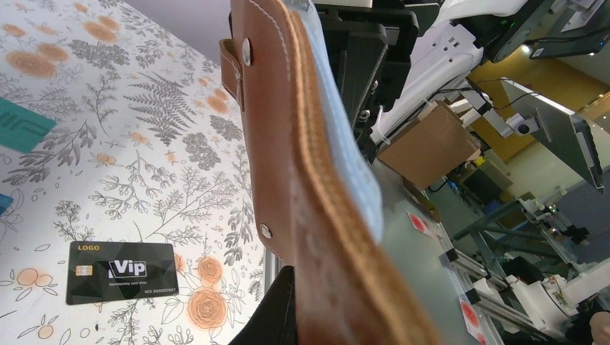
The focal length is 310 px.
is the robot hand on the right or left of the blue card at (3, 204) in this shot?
Right.

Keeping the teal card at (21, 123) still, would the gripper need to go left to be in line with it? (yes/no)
Yes.

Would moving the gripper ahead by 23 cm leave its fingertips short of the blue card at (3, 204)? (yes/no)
No.

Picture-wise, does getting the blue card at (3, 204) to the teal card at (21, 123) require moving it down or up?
Up.

